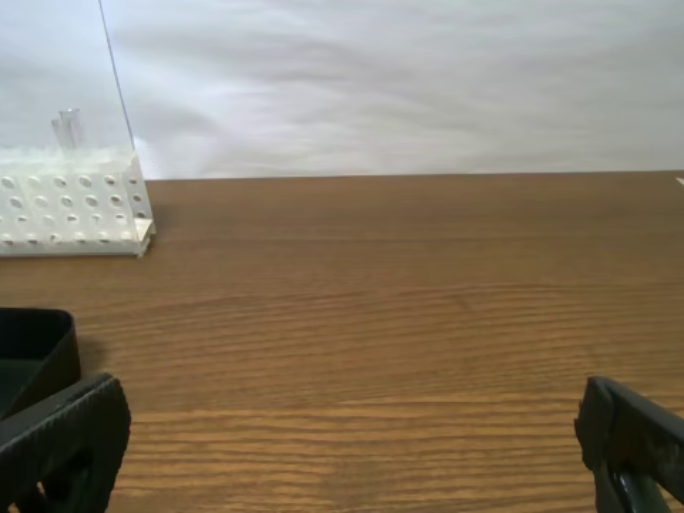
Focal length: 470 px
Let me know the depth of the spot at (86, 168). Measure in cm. 42.3 cm
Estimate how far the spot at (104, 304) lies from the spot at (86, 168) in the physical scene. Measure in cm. 12.5 cm
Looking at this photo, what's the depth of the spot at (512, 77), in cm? 56.9 cm
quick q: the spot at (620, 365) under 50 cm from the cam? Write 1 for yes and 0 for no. 1
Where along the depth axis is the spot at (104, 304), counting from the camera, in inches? 15.8 in
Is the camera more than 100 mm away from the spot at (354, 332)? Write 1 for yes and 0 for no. 1
